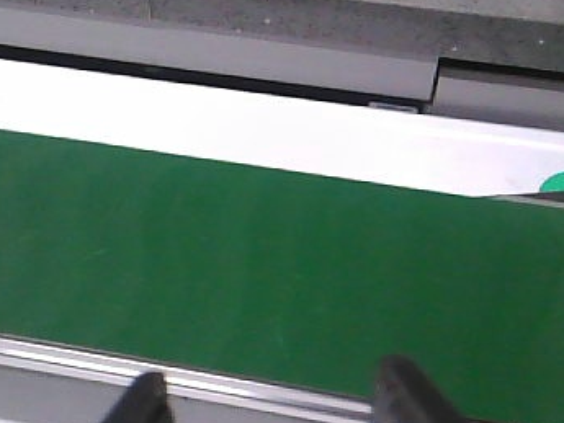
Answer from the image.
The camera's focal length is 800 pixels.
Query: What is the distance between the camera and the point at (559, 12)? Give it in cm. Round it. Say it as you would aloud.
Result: Fifty-seven centimetres.
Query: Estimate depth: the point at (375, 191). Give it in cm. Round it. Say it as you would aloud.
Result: Forty-six centimetres.
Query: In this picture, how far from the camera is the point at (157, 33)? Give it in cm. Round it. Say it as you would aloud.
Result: Sixty-three centimetres.
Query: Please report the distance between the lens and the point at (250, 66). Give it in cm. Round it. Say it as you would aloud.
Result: Sixty-four centimetres.
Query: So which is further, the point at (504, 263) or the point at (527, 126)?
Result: The point at (527, 126).
